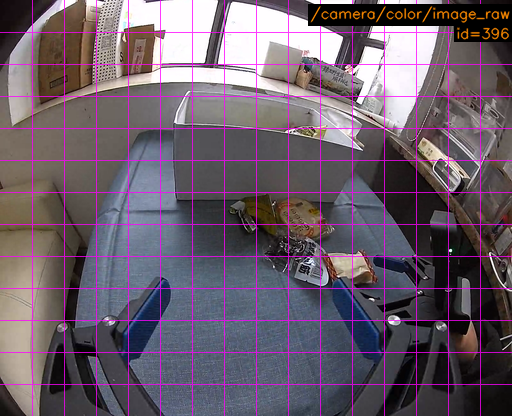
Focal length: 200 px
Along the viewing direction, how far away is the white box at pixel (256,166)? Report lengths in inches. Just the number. 10.3
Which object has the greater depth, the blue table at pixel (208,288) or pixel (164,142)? pixel (164,142)
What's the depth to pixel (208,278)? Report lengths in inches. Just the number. 8.3
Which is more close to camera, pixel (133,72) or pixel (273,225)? pixel (273,225)
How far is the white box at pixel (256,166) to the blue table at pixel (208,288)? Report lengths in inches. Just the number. 6.6
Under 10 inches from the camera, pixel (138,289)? yes
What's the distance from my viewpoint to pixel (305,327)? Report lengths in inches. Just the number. 7.5
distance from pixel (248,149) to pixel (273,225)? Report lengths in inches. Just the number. 4.1
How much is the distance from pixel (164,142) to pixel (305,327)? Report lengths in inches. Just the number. 17.5
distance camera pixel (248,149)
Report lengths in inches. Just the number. 9.4
